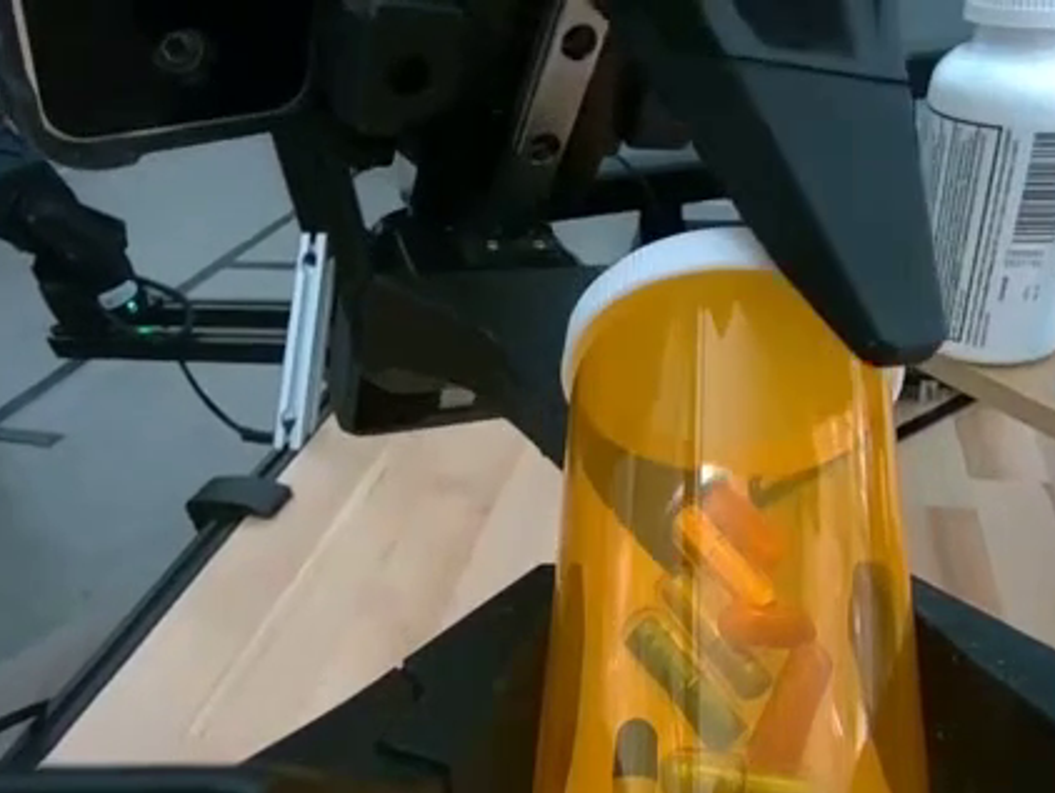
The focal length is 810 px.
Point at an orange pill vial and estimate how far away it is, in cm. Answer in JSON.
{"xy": [733, 786], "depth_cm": 7.1}
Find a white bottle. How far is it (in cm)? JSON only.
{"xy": [1028, 108], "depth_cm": 24.5}
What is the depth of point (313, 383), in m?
0.563
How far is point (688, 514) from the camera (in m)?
0.083
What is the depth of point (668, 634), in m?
0.078
